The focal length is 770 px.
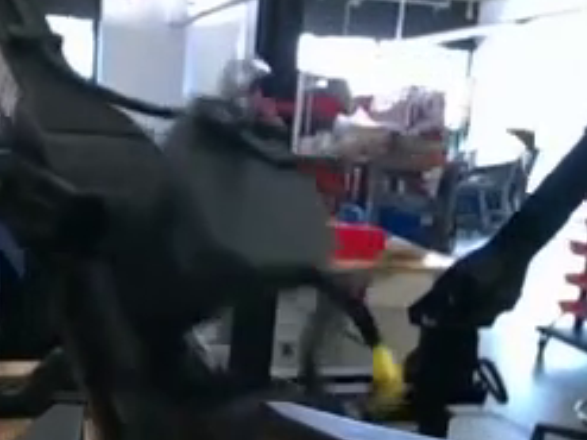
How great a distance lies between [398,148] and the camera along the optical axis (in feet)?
16.457

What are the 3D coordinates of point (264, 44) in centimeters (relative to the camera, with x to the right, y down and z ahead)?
(-3.1, -16.2, 74.8)

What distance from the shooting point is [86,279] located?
0.989 ft

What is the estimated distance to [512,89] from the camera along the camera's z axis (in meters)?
5.551

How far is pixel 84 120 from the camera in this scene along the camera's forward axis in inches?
14.15

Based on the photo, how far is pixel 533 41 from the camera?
5.540m

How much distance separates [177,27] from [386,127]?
1.528m

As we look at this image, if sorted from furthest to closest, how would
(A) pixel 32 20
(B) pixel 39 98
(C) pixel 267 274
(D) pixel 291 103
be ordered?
(D) pixel 291 103 → (A) pixel 32 20 → (B) pixel 39 98 → (C) pixel 267 274

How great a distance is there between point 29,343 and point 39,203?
3.353 feet

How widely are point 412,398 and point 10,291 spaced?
780mm

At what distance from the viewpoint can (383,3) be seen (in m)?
5.464

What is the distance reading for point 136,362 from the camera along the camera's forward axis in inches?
11.41

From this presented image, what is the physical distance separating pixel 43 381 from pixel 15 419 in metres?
0.046

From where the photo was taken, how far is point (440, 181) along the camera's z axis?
5006 mm

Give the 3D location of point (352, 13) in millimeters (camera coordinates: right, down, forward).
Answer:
(346, -1342, 5446)

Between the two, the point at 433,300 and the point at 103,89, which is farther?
the point at 433,300

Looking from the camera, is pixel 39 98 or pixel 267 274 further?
pixel 39 98

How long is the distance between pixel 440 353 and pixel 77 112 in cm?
61.9

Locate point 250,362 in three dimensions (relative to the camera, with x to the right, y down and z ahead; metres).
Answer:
(-0.044, 0.145, 0.785)

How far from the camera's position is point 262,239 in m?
0.273

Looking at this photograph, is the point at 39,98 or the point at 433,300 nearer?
the point at 39,98

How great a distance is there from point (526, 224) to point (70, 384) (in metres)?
0.493

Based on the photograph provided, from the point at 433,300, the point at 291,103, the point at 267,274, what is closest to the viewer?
the point at 267,274
